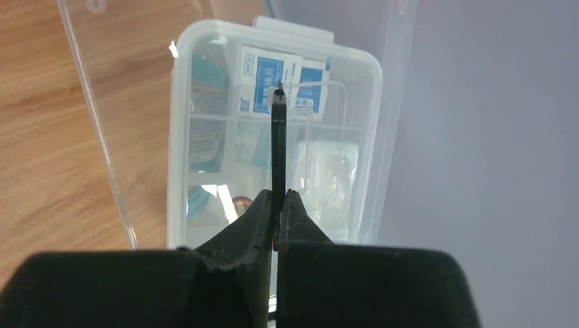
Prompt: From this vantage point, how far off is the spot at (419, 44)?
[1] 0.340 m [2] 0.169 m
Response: [1]

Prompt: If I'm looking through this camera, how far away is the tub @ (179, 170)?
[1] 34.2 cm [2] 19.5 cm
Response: [2]

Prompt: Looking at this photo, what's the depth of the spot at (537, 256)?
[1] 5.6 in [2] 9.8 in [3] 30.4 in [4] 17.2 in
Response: [2]

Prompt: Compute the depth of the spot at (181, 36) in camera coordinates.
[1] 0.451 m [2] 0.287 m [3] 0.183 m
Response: [3]

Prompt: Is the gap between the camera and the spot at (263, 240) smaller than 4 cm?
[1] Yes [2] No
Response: [2]

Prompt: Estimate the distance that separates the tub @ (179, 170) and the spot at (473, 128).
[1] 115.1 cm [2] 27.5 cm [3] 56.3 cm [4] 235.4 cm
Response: [2]

